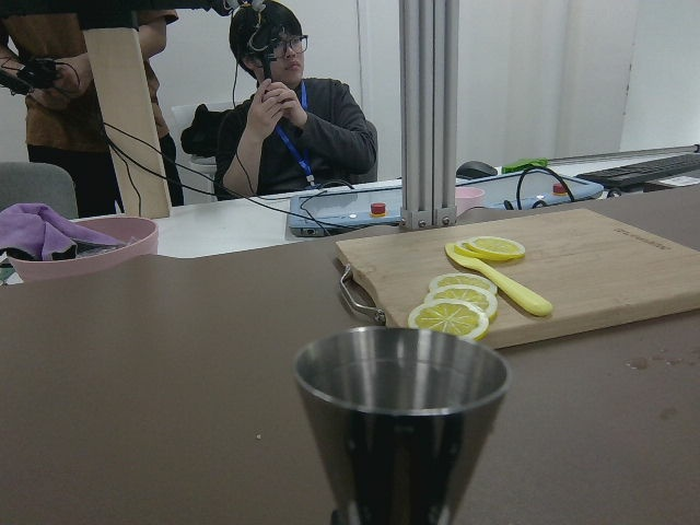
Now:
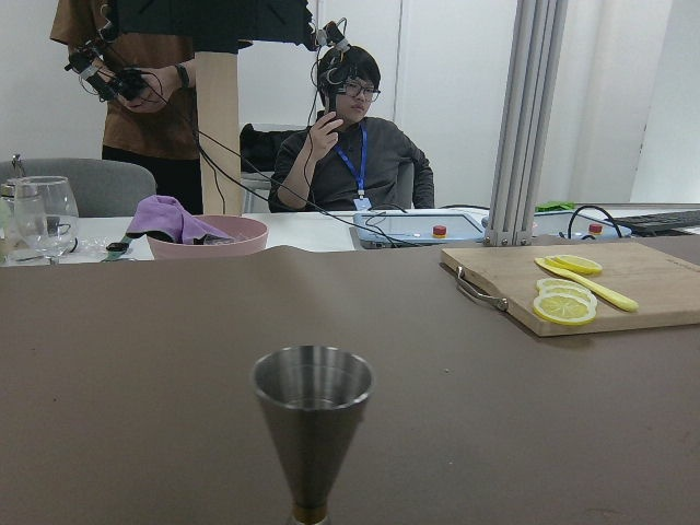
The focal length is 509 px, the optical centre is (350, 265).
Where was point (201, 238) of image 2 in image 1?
[67, 251]
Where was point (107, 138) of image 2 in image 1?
[29, 135]
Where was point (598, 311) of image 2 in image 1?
[496, 320]
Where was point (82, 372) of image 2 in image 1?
out of view
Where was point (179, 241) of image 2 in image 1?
[39, 257]
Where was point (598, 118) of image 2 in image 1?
[580, 61]
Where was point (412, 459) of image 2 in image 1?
out of view
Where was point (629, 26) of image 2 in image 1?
out of view
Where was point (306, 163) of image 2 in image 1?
[251, 142]
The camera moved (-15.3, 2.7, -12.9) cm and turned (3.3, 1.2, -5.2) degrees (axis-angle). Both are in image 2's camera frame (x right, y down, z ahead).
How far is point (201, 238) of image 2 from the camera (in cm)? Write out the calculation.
Match in image 1: (67, 251)
Lens distortion: small
Corrected for the turn = (67, 251) rotated by (-3.3, -1.2, 5.2) degrees = (54, 254)
Shift in x = 54 - 201 = -147 px
Pixels from centre = 54 - 350 = -296 px
Depth = (focal length · move right - pixels from centre · move ahead) / shift = (509 · (-15.3) - (-296) · (-12.9)) / (-147) = (-7787.7 - 3818.4) / (-147) = -11606.1 / (-147) = 79.0 cm
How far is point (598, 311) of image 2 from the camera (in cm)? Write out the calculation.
Match in image 1: (496, 320)
Lens distortion: small
Corrected for the turn = (496, 320) rotated by (-3.3, -1.2, 5.2) degrees = (479, 362)
Shift in x = 479 - 598 = -119 px
Pixels from centre = 479 - 350 = 129 px
Depth = (focal length · move right - pixels from centre · move ahead) / shift = (509 · (-15.3) - 129 · (-12.9)) / (-119) = (-7787.7 - (-1664.1)) / (-119) = -6123.6 / (-119) = 51.5 cm
